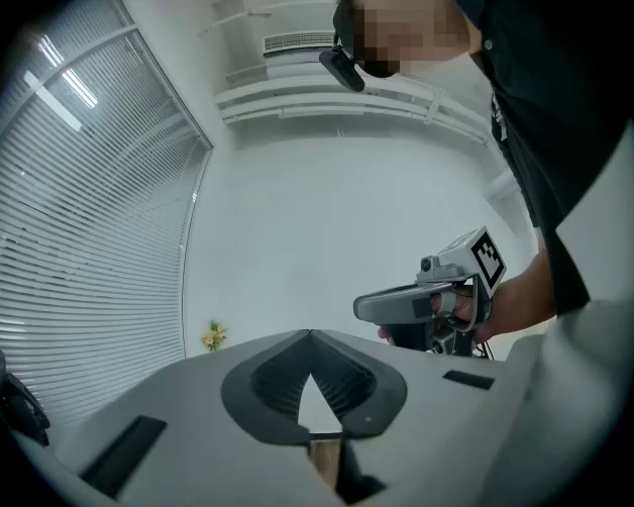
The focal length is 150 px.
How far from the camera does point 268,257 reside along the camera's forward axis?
105.6 cm

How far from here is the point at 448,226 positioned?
109.9 cm

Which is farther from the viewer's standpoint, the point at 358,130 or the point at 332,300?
the point at 358,130

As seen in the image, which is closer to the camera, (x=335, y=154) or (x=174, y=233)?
(x=174, y=233)

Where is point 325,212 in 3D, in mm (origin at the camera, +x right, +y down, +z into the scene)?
(65, -311, 1130)

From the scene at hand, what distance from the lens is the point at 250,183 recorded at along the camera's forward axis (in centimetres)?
120.8

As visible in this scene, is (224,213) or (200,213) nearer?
(200,213)

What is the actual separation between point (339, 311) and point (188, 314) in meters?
0.975

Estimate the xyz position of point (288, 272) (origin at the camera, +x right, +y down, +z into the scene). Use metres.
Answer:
(-0.198, 0.129, 1.032)

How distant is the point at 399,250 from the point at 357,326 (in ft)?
2.039

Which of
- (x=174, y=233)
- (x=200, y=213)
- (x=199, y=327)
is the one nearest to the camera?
(x=174, y=233)

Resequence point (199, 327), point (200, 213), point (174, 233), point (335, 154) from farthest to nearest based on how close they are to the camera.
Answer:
point (335, 154) > point (200, 213) > point (199, 327) > point (174, 233)

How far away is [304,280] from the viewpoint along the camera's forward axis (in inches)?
40.10

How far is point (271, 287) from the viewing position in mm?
1009

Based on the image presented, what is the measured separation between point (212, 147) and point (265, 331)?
152.5cm

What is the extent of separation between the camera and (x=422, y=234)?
42.63 inches

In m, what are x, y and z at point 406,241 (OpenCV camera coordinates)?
(0.684, -0.090, 1.072)

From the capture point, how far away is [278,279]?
102.1cm

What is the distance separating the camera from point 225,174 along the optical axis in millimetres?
1206

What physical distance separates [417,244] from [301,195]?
99.5cm

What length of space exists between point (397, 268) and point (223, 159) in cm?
175.1

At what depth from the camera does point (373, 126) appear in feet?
4.505

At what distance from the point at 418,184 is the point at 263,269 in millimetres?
1517
